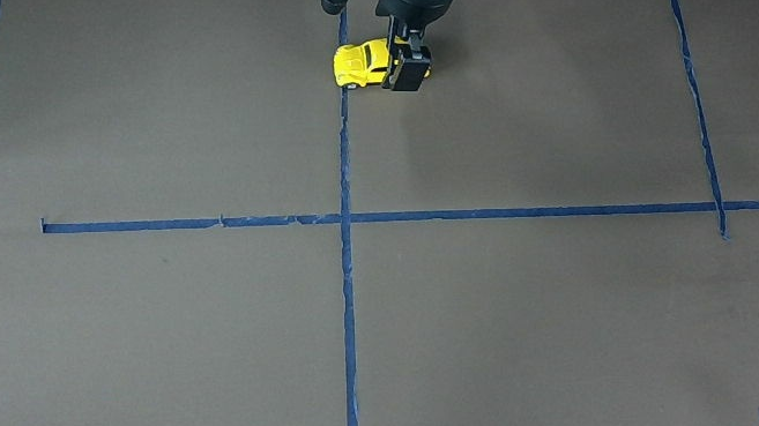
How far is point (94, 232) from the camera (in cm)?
81.6
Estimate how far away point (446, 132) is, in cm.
87.8
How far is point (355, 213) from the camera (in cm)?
83.6
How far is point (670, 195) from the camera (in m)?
0.857
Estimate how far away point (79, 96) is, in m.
0.877
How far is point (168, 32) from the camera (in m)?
0.918
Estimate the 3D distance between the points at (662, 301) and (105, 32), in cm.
67.7
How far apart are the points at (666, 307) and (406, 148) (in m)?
0.314
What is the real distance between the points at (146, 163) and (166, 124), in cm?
5.1
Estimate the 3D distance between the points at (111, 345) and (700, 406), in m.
0.574
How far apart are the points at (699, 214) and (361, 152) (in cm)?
36.8
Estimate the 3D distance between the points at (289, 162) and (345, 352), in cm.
21.0
